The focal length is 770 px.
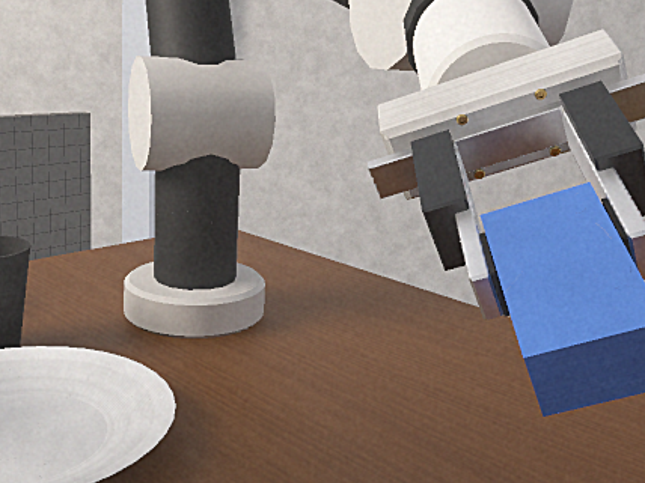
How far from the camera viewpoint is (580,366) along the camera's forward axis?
224mm

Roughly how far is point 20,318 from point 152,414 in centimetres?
17.1

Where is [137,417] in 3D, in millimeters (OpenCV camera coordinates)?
(-117, 111, 486)

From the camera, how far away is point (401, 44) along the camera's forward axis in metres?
0.442

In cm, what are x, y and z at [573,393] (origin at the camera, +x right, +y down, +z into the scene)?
(7.4, 4.5, 23.1)

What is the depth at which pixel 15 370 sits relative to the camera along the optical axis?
536 mm

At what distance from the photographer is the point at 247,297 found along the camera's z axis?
0.654 meters

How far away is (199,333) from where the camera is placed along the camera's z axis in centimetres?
63.6

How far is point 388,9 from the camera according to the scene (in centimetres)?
45.4

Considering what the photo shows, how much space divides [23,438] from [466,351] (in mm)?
355

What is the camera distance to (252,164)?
65.7 centimetres

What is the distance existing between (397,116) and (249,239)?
0.615 m

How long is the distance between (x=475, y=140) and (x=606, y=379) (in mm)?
135

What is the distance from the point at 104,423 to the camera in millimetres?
492

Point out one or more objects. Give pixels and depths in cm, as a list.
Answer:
- plate (0,428): 47.8 cm
- block (577,301): 23.0 cm
